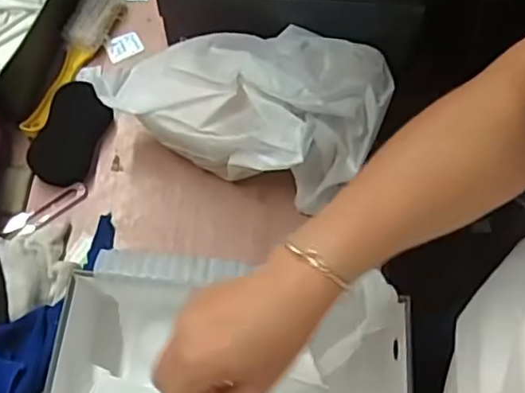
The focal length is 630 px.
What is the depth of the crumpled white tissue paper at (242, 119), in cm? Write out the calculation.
Endpoints: (95, 71), (350, 181)
Physical size ≈ 31.3 cm
Size in the image = sqrt((350 - 95)^2 + (181 - 71)^2) = 278 px
Distance = focal length * physical size / size in the image = 630 * 31.3 / 278 = 70.9 cm
